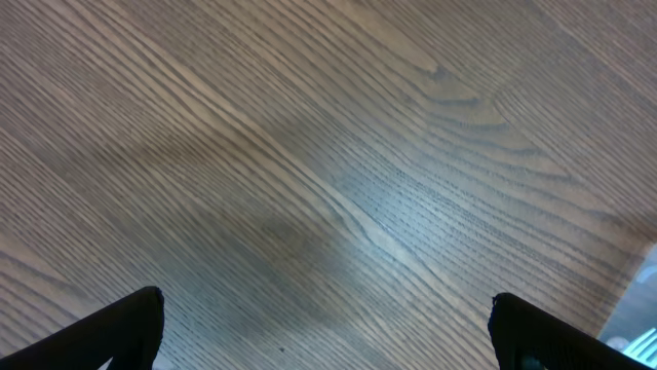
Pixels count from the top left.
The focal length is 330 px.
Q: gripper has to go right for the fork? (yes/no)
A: Yes.
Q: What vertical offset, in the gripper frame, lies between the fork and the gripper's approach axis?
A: 150 mm down.
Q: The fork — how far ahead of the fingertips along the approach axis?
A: Approx. 100 mm.
